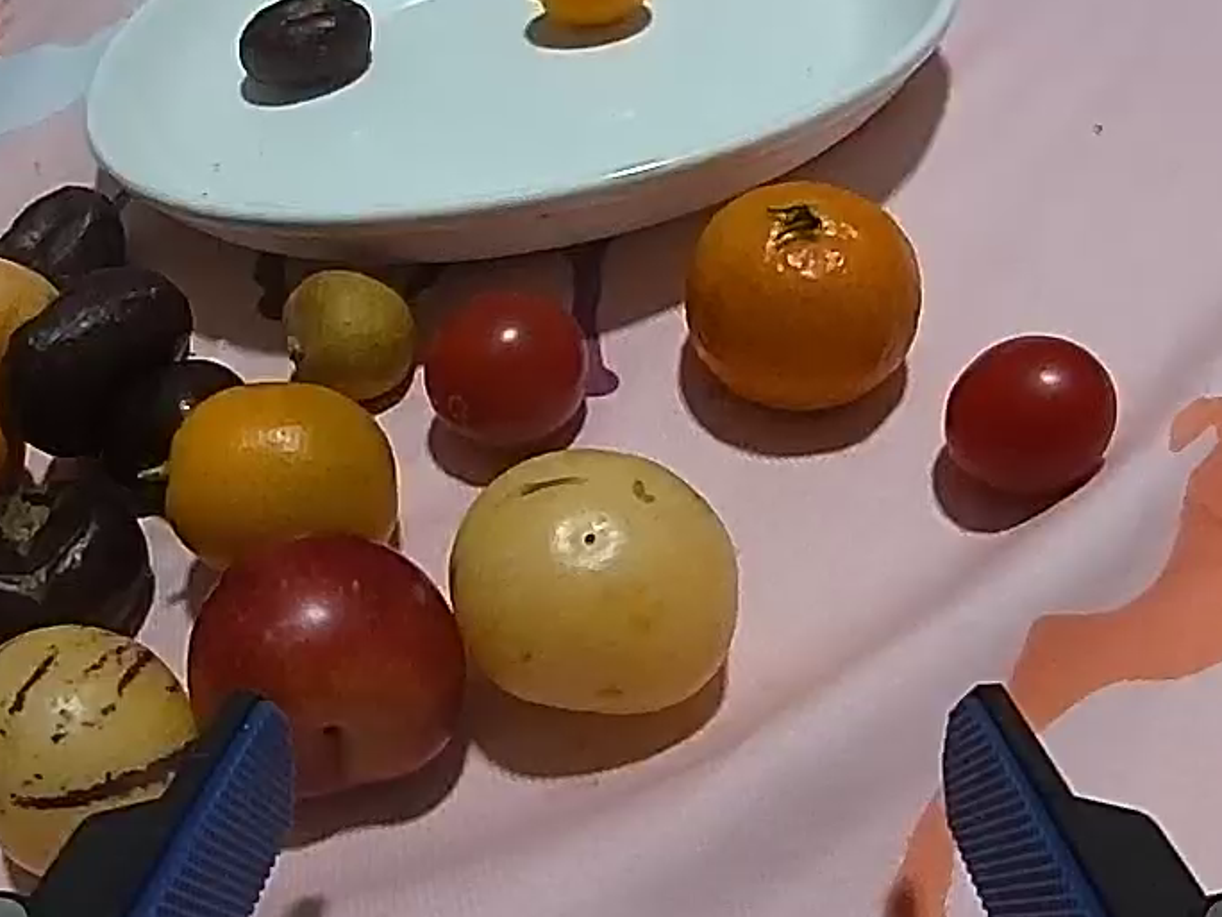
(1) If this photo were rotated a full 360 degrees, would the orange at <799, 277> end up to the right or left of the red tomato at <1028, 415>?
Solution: Left.
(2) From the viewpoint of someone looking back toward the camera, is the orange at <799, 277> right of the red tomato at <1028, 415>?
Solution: Yes.
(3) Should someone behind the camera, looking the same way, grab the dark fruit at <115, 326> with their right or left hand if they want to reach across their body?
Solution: Right.
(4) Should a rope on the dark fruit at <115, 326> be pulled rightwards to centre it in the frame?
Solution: Yes.
